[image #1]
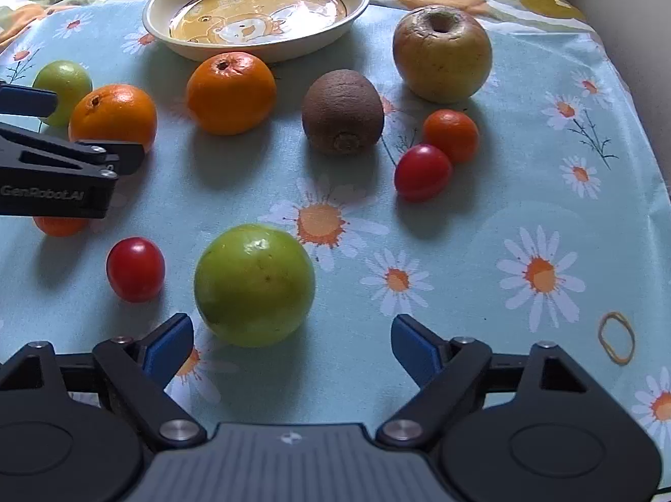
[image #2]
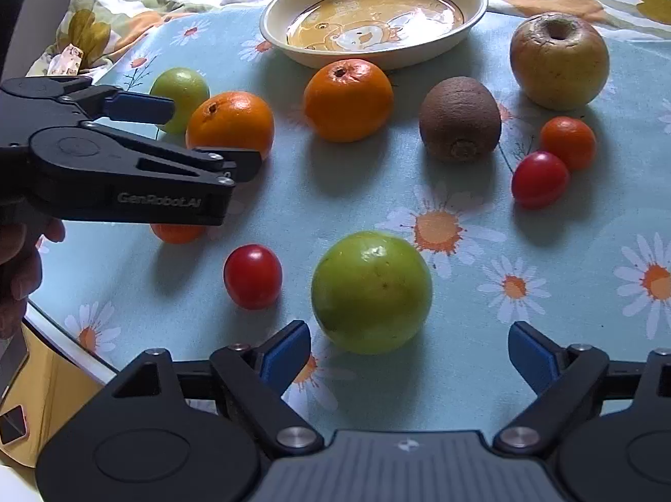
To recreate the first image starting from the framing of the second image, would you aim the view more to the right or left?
right

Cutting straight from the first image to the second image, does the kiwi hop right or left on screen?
right

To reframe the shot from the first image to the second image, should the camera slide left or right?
left

